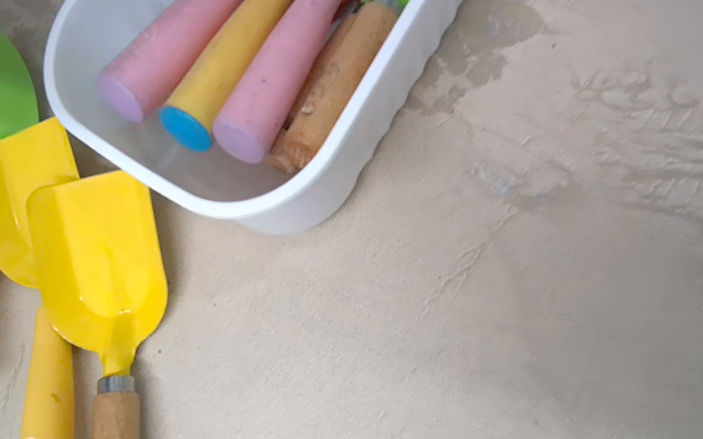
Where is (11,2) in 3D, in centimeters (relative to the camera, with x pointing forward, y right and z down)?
(39.0, -23.4, -13.7)

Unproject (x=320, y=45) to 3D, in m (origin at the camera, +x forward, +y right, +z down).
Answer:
(0.267, -0.015, -0.074)

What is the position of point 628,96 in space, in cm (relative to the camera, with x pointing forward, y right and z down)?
(27.2, 13.0, -5.2)

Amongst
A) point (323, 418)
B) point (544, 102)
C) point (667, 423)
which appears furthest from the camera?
point (544, 102)

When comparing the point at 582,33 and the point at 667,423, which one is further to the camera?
the point at 582,33

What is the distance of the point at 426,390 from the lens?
24.9cm

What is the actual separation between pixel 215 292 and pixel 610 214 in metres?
0.20

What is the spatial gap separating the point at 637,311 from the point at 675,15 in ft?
0.45

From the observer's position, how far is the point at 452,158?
11.06 inches

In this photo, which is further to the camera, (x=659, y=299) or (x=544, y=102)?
(x=544, y=102)

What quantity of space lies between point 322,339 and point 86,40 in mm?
184

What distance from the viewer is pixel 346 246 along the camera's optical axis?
0.918ft

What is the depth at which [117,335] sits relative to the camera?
280 mm

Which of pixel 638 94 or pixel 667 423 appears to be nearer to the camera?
pixel 667 423

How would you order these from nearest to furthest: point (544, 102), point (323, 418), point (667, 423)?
point (667, 423), point (323, 418), point (544, 102)

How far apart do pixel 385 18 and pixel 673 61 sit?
0.447 feet

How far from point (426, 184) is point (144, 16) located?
0.17 metres

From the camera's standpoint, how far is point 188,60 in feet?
0.87

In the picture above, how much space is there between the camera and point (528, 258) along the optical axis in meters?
0.26

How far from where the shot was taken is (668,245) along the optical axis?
24.6 cm

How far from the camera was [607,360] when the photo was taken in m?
0.24

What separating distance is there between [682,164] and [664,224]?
28mm

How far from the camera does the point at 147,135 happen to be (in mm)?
280
